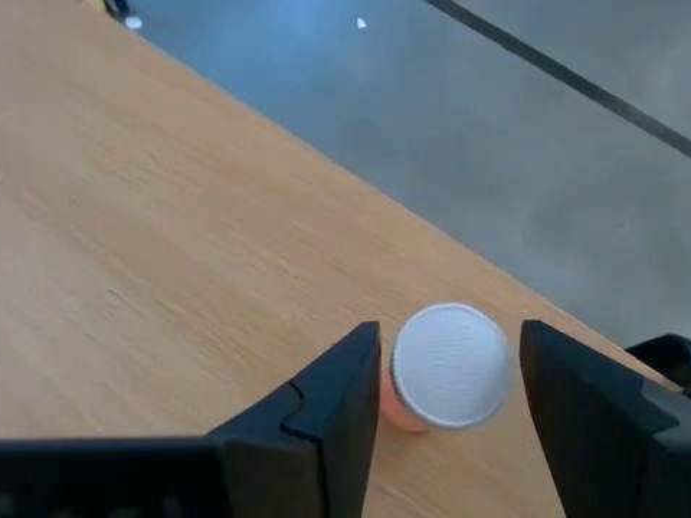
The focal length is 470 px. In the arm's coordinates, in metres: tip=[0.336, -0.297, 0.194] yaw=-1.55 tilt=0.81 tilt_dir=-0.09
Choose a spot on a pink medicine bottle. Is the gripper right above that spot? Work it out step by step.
Pink medicine bottle: at (448, 366)
Going straight down, the gripper lands at: (458, 339)
Gap right in the image ≈ -0.004 m
Gap up in the image ≈ -0.009 m
Image right, in the arm's axes = (cos(yaw), sin(yaw)) = (cos(-1.55), sin(-1.55)) = (0.021, -1.000)
Image up, in the arm's axes = (-sin(yaw), cos(yaw)) = (1.000, 0.021)
Move = gap right × image right + gap up × image up = -0.004 × (0.021, -1.000) + (-0.009) × (1.000, 0.021) = (-0.009, 0.004) m
Target = tip + move = (0.336, -0.297) + (-0.009, 0.004) = (0.327, -0.293) m
Distance to move = √((-0.009)² + 0.004²) = 0.010 m
Lined up (within 0.02 m)? 0.010 < 0.02, so yes
